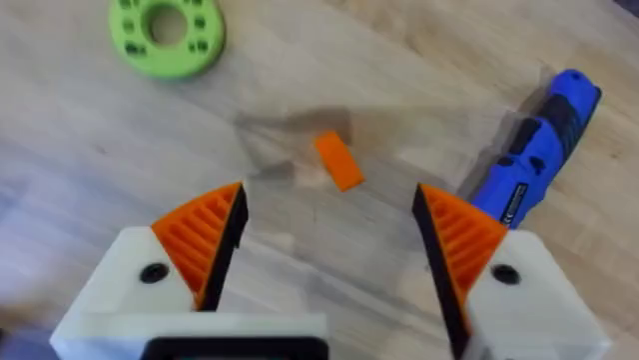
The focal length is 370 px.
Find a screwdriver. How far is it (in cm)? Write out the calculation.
Pixel: (536, 145)
Endpoints: (517, 131), (563, 164)
Apparent size = sqrt((563 - 517)^2 + (164 - 131)^2) = 57 px
Physical size: about 4.9 cm
Distance = focal length * physical size / apparent size = 370 * 4.9 / 57 = 31.8 cm
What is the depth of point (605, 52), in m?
0.356
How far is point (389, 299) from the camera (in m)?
0.372
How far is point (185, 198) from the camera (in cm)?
33.9
